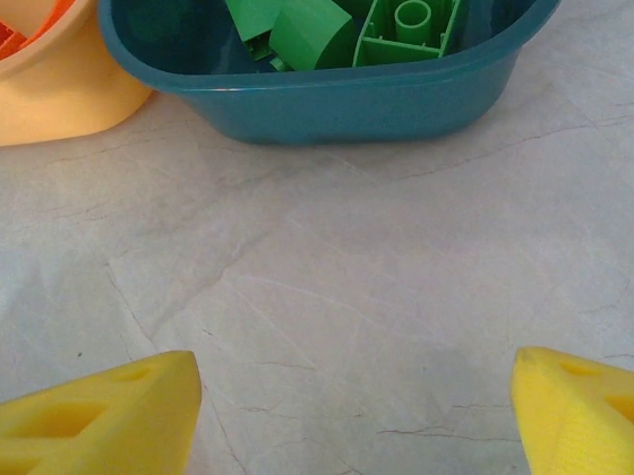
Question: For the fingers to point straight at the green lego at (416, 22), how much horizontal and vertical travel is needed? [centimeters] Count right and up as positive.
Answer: [+2, +6]

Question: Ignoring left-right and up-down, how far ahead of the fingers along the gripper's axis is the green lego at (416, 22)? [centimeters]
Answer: 12

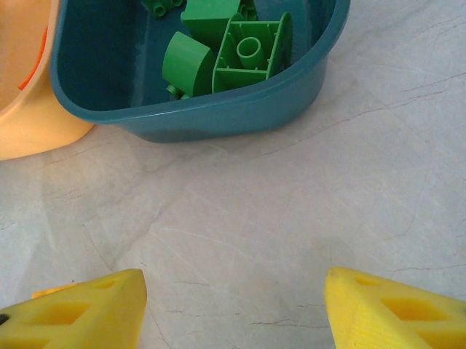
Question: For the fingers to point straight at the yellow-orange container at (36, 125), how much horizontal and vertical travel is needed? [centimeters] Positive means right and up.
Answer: [-13, +2]

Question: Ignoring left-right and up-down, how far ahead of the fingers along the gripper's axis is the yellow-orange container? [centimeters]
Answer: 12

